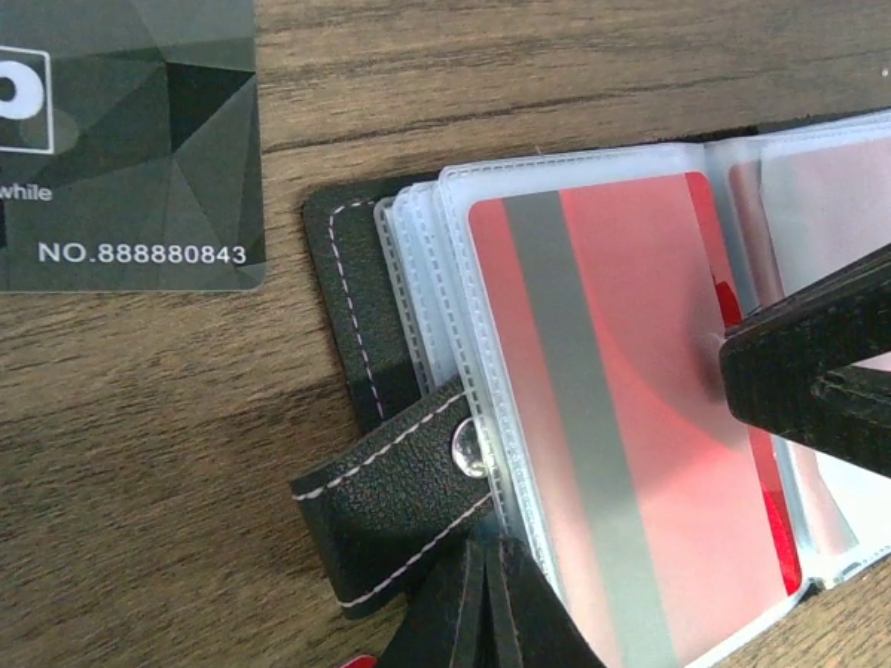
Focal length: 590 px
<question>would 0.01 metres of forward travel leave the gripper short of the red VIP card at pixel (603, 290)
(Y/N)</question>
<answer>Y</answer>
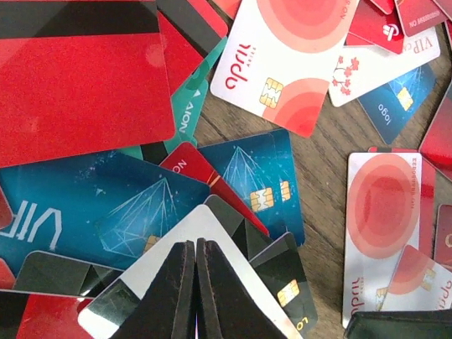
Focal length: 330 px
<question>would 0.01 metres of forward travel leave the gripper short of the red VIP card at pixel (34, 78)
(Y/N)</question>
<answer>Y</answer>
